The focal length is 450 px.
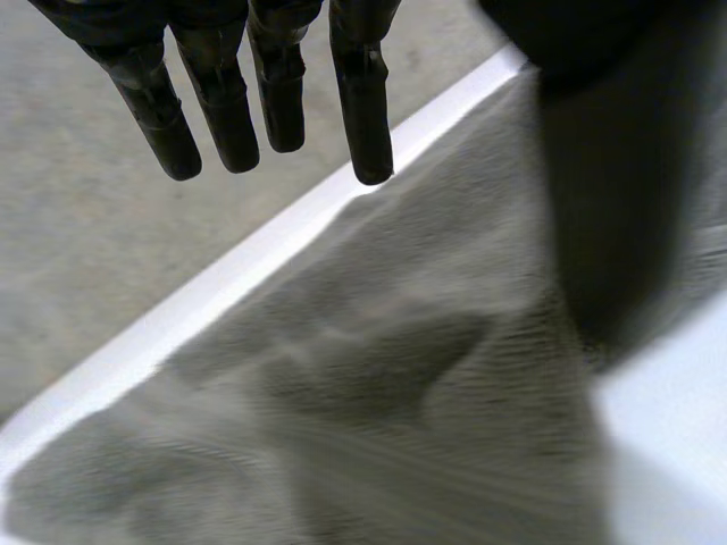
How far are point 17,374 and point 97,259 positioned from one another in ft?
0.566

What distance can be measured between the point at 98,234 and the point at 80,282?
2.58 inches

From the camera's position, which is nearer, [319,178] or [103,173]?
[103,173]

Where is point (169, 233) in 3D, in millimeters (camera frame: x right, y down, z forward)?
(-263, -58, 600)

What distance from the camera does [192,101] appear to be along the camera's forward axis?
57.9cm

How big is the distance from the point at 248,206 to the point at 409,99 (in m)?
0.312

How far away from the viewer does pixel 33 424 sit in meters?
0.505

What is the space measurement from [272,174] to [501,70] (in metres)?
0.378

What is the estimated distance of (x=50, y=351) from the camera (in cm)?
56.5

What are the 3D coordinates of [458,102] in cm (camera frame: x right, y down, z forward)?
(13.7, -25.4, 65.1)

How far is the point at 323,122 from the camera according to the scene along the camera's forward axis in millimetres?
663

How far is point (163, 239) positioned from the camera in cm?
59.7

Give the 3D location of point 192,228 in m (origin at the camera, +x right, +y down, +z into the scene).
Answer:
(-0.236, -0.065, 0.611)

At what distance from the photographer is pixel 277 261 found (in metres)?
0.535

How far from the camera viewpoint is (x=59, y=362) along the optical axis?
57.2 centimetres

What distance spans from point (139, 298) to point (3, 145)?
229 mm

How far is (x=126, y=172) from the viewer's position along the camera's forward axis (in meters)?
0.564

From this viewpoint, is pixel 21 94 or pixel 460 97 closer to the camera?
pixel 21 94

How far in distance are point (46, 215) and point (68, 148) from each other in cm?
8.6

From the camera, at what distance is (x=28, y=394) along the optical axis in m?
0.563
